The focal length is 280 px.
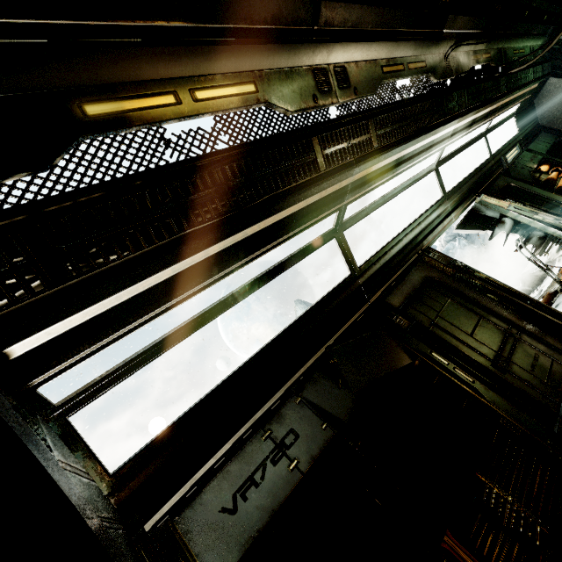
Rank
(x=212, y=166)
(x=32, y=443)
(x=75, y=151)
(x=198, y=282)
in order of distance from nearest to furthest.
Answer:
(x=32, y=443), (x=75, y=151), (x=212, y=166), (x=198, y=282)

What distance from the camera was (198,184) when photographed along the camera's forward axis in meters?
2.11

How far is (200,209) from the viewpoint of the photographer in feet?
7.01

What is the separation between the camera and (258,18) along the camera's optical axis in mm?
2438

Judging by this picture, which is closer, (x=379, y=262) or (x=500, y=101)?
(x=379, y=262)

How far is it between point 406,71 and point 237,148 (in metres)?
3.33

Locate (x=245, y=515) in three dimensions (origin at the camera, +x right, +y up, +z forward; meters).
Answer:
(-0.31, -2.04, 2.45)

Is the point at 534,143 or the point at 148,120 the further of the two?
the point at 534,143

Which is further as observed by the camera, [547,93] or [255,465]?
[547,93]

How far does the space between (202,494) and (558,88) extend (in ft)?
57.3

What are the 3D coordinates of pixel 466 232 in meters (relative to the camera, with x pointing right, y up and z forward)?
(4.95, 1.30, 7.49)

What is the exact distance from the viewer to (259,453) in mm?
2781

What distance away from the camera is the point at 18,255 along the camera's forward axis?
151 centimetres

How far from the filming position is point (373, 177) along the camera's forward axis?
3.90 metres

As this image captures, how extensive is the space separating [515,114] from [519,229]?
5674 millimetres

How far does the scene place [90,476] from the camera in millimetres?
2115

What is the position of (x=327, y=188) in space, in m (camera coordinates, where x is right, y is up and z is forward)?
(0.52, 1.03, 3.13)

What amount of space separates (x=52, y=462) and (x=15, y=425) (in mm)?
287

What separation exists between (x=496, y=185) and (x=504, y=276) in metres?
11.7

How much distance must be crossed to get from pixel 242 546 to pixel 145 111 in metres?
3.39

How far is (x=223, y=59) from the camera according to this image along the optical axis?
216 centimetres

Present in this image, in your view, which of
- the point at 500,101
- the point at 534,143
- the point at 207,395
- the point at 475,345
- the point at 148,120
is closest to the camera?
the point at 148,120

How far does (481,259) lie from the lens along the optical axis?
19375 mm
